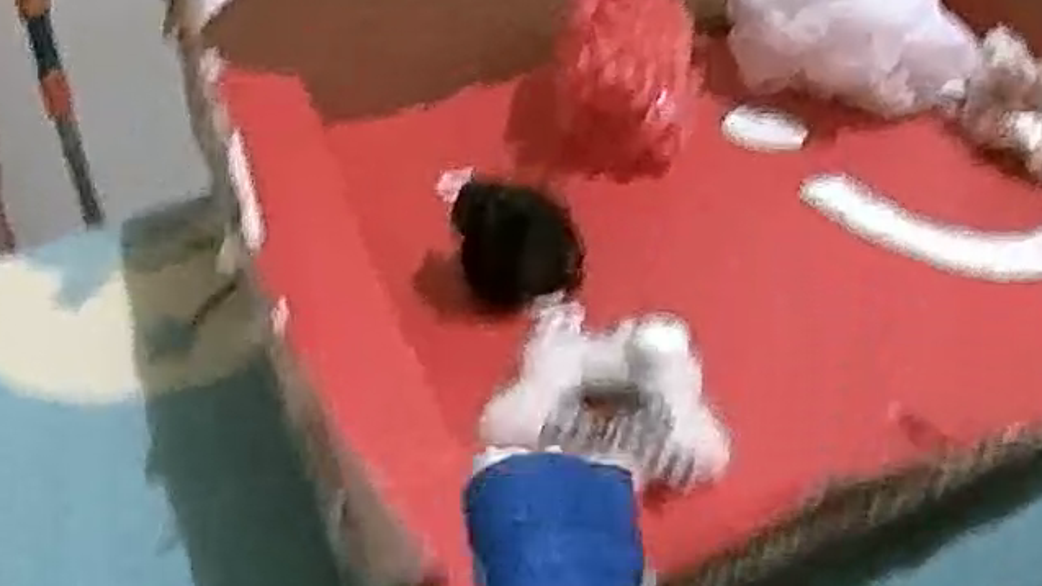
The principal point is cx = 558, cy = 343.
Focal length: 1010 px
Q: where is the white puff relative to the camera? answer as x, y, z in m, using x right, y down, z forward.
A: (0.102, -0.135, 0.343)
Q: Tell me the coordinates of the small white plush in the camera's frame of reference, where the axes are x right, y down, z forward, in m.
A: (0.012, 0.002, 0.249)
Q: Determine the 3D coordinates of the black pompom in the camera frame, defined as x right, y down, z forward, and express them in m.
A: (-0.014, -0.040, 0.274)
